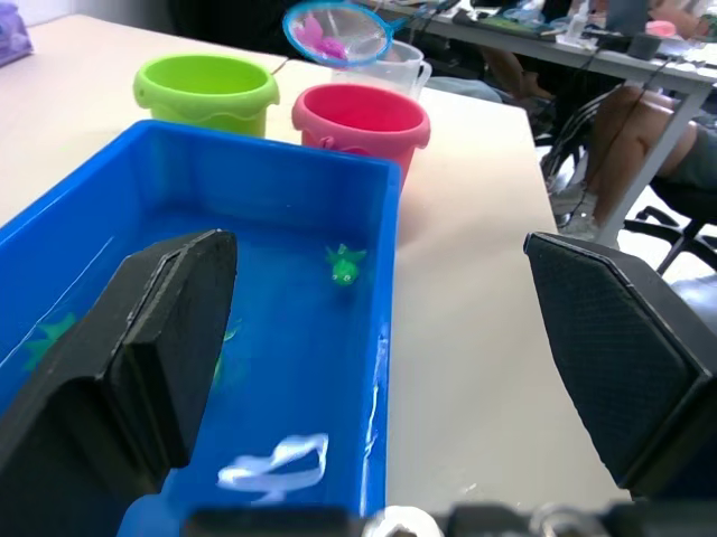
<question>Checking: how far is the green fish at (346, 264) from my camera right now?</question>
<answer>32.7 centimetres</answer>
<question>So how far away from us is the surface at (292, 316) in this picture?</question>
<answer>28.8 centimetres</answer>
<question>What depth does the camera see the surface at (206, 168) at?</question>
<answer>34.2 centimetres</answer>
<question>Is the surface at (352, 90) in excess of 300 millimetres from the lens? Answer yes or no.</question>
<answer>Yes</answer>
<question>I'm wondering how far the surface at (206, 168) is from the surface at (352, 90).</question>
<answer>16.6 centimetres</answer>
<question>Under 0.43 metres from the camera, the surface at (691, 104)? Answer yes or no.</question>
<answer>No</answer>
